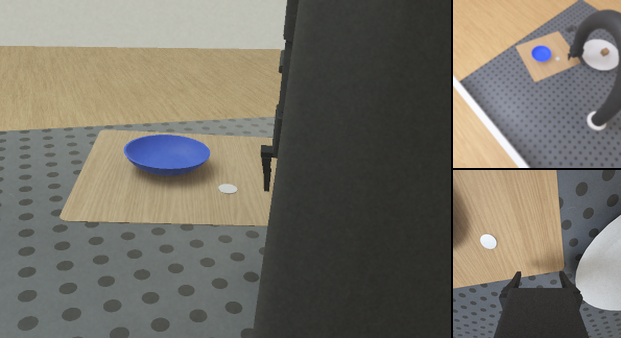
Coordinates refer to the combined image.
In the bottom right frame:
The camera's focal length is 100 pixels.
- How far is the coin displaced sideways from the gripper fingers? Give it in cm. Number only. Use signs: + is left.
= 8.1
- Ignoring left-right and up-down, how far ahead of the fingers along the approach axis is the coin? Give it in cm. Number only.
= 2.4
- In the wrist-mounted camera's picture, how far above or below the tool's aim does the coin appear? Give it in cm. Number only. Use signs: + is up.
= 4.2
